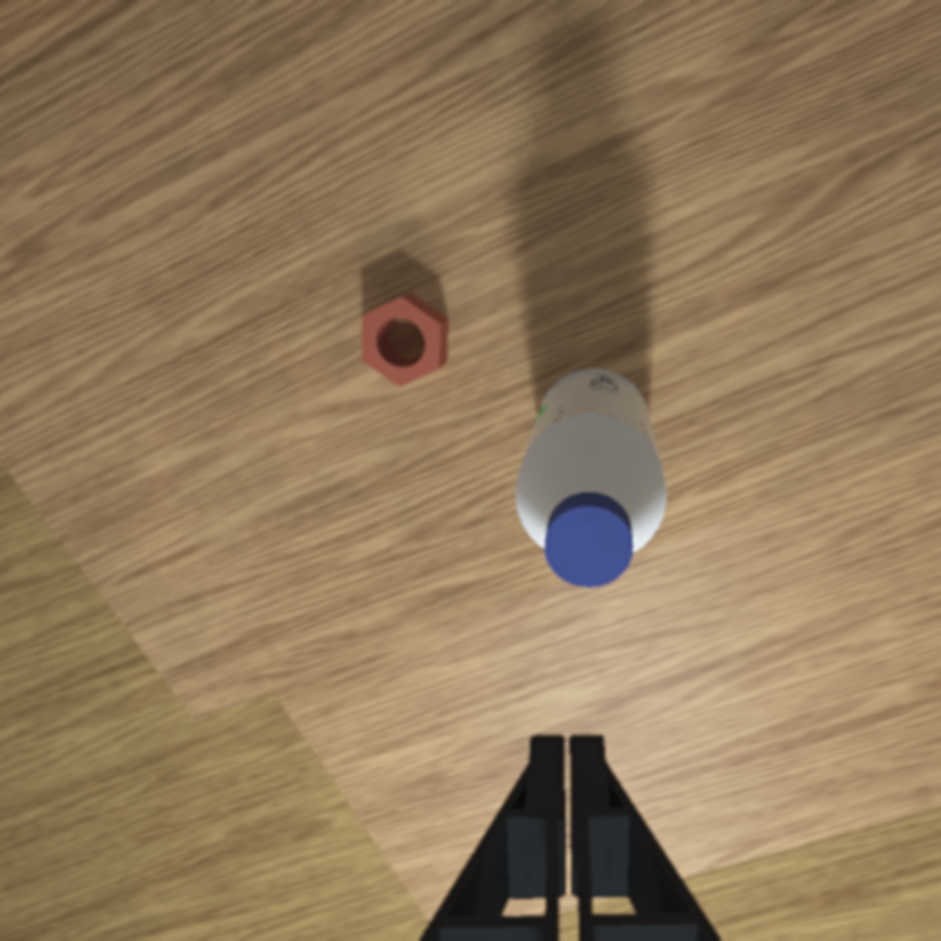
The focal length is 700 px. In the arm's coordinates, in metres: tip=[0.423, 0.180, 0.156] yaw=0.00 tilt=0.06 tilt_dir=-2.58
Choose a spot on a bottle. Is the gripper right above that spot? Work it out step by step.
Bottle: pixel (591, 477)
Going straight down, the gripper lands at: (581, 540)
Gap right in the picture ≈ 0.002 m
Gap up in the picture ≈ 0.014 m
Picture right, in the arm's axes = (cos(yaw), sin(yaw)) = (cos(0.00), sin(0.00)) = (1.000, 0.000)
Picture up, in the arm's axes = (-sin(yaw), cos(yaw)) = (0.000, 1.000)
Move = gap right × picture right + gap up × picture up = 0.002 × (1.000, 0.000) + 0.014 × (0.000, 1.000) = (0.002, 0.014) m
New position = tip + move = (0.423, 0.180) + (0.002, 0.014) = (0.425, 0.194) m
Length of the move = √(0.002² + 0.014²) = 0.014 m
Lined up (within 0.02 m)? 0.014 < 0.02, so yes
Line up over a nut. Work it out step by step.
Nut: pixel (383, 349)
Going straight down, the gripper lands at: (581, 540)
Gap right in the picture ≈ -0.104 m
Gap up in the picture ≈ 0.038 m
Picture right, in the arm's axes = (cos(yaw), sin(yaw)) = (cos(0.00), sin(0.00)) = (1.000, 0.000)
Picture up, in the arm's axes = (-sin(yaw), cos(yaw)) = (0.000, 1.000)
Move = gap right × picture right + gap up × picture up = -0.104 × (1.000, 0.000) + 0.038 × (0.000, 1.000) = (-0.104, 0.038) m
New position = tip + move = (0.423, 0.180) + (-0.104, 0.038) = (0.319, 0.218) m
Length of the move = √((-0.104)² + 0.038²) = 0.111 m
Already lined up (within 0.02 m)? 0.111 ≥ 0.02, so no
